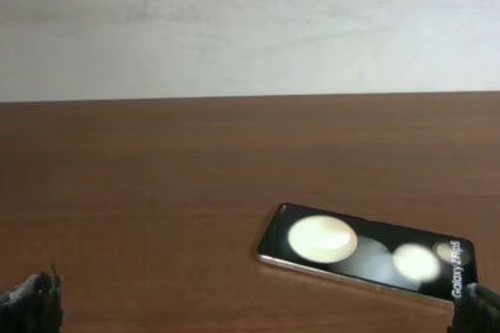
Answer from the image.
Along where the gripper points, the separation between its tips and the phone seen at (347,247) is 20 cm.
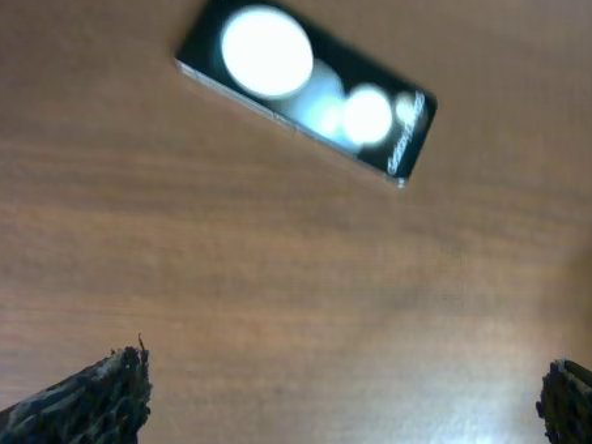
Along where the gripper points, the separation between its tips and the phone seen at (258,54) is 22 cm.
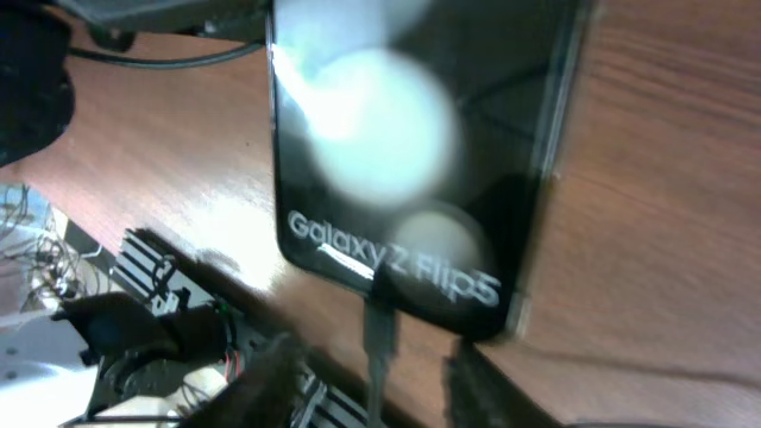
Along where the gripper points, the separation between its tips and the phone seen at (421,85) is 1 cm.
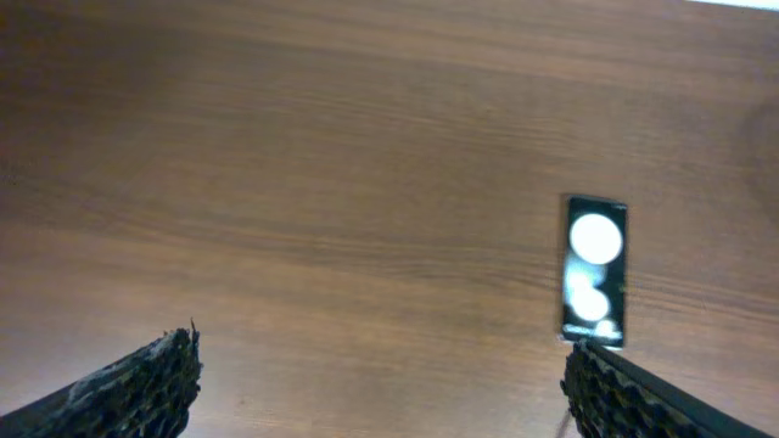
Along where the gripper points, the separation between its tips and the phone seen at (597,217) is 34 cm.
